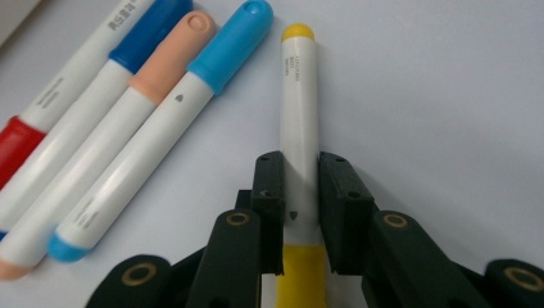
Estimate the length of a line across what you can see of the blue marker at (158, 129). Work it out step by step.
Real size ≈ 1.4 cm
Edges: (147, 120), (175, 142)
Apparent size = √((175 − 147)² + (142 − 120)²) = 36 px
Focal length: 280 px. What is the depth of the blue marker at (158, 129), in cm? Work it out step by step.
Depth = focal length × real size ÷ apparent size = 280 × 1.4 ÷ 36 = 10.9 cm
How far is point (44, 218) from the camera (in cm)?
10.6
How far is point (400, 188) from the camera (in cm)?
11.0
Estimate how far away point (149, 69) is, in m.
0.12
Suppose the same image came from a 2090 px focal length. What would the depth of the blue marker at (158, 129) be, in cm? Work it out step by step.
Depth = focal length × real size ÷ apparent size = 2090 × 1.4 ÷ 36 = 81.3 cm
